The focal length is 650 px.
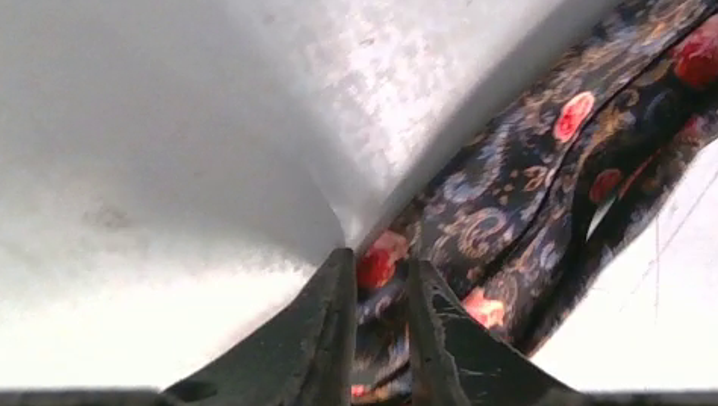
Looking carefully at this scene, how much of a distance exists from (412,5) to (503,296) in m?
0.071

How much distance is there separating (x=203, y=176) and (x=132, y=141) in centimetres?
1.5

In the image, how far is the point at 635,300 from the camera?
22.3 centimetres

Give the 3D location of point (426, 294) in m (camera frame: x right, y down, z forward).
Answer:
(0.012, 0.016, 0.114)

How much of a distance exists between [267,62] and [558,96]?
60 mm

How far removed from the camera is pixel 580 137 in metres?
0.139

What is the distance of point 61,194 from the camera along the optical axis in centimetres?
11.2

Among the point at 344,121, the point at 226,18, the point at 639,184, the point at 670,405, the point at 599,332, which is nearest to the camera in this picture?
the point at 670,405

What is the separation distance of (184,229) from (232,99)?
1.16 inches

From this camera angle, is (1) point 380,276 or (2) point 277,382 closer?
(2) point 277,382

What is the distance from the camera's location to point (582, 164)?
14.3cm

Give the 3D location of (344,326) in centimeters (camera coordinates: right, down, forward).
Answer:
(-0.2, 2.2, 11.6)

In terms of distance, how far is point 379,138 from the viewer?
0.131 metres

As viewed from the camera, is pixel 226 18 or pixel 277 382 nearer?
pixel 277 382

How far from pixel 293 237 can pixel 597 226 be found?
2.86 inches

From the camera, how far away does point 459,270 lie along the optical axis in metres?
0.147

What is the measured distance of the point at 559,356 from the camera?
0.732 ft

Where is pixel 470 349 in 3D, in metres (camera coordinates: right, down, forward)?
(0.015, 0.020, 0.090)

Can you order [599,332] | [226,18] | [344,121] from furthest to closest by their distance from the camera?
[599,332]
[344,121]
[226,18]

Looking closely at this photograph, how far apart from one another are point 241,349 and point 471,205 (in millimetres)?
66

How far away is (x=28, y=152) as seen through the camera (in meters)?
0.105

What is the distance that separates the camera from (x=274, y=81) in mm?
114
